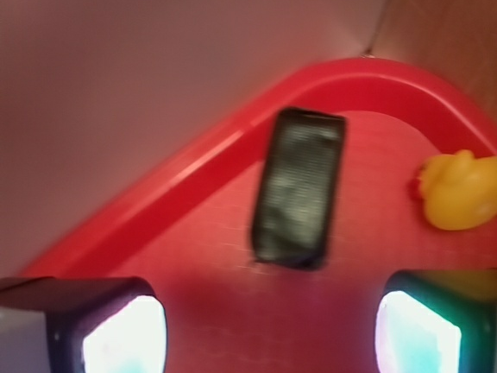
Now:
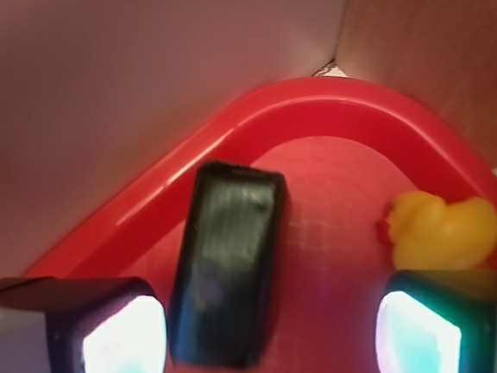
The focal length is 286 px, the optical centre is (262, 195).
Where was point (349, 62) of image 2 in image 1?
[386, 50]
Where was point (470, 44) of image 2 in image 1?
[491, 29]
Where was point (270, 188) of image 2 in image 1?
[335, 127]
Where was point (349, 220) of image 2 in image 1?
[384, 181]
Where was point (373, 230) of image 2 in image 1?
[405, 189]
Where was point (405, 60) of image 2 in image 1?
[437, 45]
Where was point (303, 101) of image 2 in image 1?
[349, 75]
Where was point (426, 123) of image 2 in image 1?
[453, 98]
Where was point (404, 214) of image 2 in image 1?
[436, 169]
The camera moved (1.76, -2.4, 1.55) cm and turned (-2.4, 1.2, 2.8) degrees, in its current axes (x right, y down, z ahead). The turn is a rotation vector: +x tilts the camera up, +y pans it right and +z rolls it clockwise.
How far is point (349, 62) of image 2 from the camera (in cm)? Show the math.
In image 1: (386, 50)
Lens distortion: too large to triangulate
Depth ≈ 12.0 cm
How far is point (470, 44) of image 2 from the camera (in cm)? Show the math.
In image 1: (491, 29)
Lens distortion: too large to triangulate
Depth ≈ 7.4 cm
